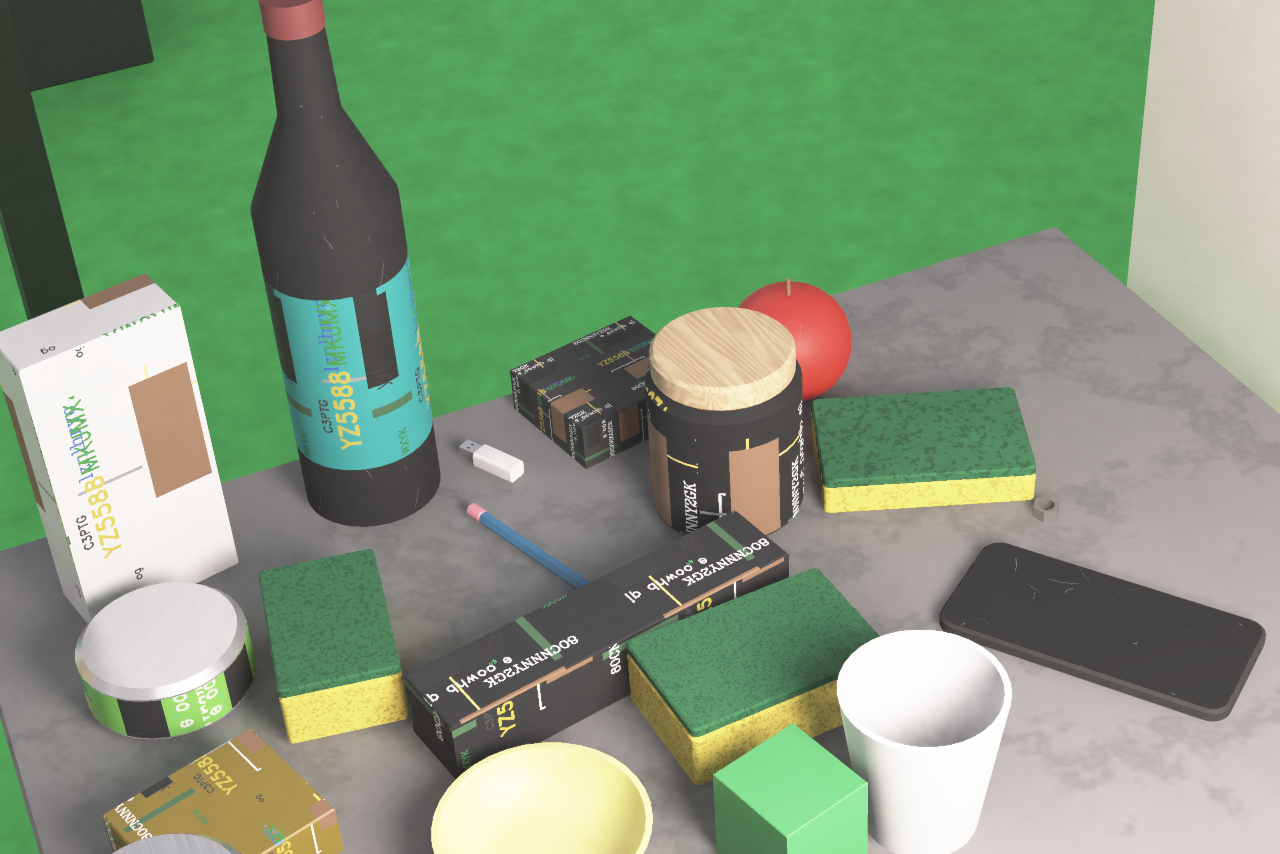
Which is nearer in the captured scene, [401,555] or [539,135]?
[401,555]

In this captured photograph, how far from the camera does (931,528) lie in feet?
3.701

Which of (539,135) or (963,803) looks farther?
(539,135)

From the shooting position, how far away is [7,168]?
2.221 meters

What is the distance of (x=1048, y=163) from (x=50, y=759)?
7.381 feet

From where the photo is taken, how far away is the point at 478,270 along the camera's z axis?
9.479 feet

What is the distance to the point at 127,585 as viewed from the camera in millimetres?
1098

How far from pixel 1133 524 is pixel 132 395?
525mm

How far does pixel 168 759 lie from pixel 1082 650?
0.451 meters

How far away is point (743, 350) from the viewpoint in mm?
1087

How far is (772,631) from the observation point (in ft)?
3.330

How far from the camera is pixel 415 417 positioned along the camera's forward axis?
1134 mm

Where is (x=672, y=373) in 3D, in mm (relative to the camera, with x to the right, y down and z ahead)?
(17, -27, 1075)

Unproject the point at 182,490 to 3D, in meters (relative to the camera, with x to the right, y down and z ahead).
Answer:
(-0.237, 0.033, 1.090)

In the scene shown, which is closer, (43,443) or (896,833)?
(896,833)

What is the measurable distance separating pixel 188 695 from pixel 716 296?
6.040ft

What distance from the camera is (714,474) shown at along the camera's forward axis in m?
1.091
